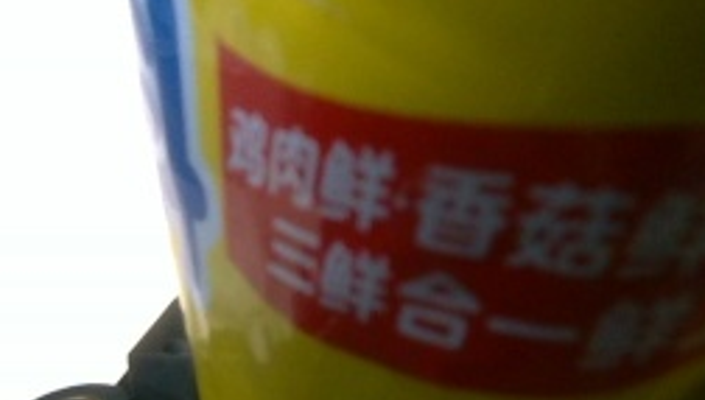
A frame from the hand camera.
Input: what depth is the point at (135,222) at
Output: 25.8 centimeters
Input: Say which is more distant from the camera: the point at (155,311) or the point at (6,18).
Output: The point at (6,18)
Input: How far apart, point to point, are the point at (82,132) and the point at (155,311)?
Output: 12.1 centimeters
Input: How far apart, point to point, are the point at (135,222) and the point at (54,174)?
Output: 4.4 centimeters
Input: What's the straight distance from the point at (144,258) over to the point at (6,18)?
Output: 21.3 centimeters
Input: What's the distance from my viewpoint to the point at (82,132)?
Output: 30.0 centimeters
